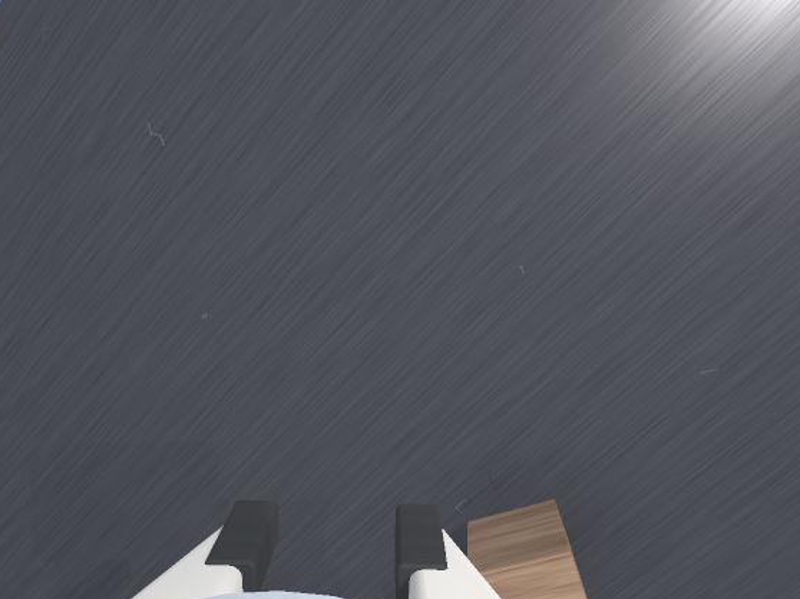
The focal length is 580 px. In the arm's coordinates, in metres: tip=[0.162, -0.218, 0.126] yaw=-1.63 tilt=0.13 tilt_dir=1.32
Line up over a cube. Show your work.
Cube: at (534, 572)
Where the gripper would land: (387, 407)
Offset right in the image ≈ 0.049 m
Offset up in the image ≈ -0.038 m
Image right, in the arm's axes = (cos(yaw), sin(yaw)) = (cos(-1.63), sin(-1.63)) = (-0.059, -0.998)
Image up, in the arm's axes = (-sin(yaw), cos(yaw)) = (0.998, -0.059)
Move = offset right × image right + offset up × image up = 0.049 × (-0.059, -0.998) + (-0.038) × (0.998, -0.059) = (-0.041, -0.047) m
Target = tip + move = (0.162, -0.218) + (-0.041, -0.047) = (0.121, -0.265) m
Length of the move = √((-0.041)² + (-0.047)²) = 0.062 m
Already lined up (within 0.02 m)? 0.062 ≥ 0.02, so no
